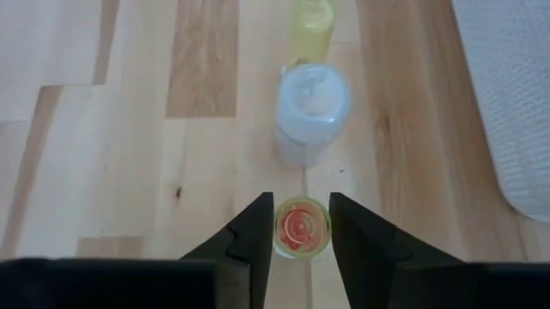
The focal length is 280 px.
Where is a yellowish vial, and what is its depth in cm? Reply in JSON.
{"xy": [314, 16], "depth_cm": 13.2}
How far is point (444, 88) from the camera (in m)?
0.188
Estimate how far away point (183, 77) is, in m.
0.191
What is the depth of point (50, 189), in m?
0.168
